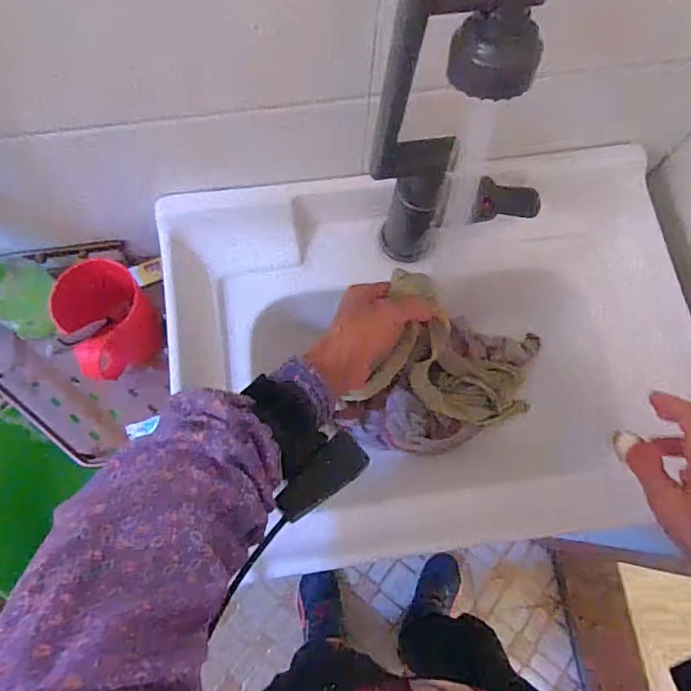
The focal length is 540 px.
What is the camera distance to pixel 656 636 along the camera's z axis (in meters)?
1.103

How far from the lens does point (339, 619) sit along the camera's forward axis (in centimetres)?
109.6

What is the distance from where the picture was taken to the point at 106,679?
0.665ft

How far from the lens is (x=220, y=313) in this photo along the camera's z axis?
0.545m

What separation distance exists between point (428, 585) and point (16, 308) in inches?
36.15

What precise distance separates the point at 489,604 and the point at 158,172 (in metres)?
1.050

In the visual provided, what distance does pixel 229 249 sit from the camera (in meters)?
0.554

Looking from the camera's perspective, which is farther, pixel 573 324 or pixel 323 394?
pixel 573 324

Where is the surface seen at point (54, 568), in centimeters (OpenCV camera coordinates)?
(-13.3, 10.2, 24.6)

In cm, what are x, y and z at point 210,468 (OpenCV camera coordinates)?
(-7.8, 7.1, 31.0)

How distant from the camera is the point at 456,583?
1.123 metres

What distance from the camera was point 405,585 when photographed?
111.5cm

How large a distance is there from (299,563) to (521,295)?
1.203ft

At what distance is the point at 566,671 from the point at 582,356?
2.810ft

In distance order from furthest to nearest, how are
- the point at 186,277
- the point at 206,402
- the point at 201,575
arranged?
the point at 186,277 → the point at 206,402 → the point at 201,575

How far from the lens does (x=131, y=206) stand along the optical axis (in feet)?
2.038

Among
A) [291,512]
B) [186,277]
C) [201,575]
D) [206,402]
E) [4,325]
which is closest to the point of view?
[201,575]

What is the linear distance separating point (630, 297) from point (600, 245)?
0.064 m

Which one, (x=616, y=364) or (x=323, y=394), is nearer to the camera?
(x=323, y=394)

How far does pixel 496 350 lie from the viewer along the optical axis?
61.1 centimetres

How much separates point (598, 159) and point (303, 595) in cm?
96.8

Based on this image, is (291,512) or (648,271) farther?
(648,271)

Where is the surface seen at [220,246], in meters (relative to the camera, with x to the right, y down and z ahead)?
(-0.130, -0.103, 0.551)
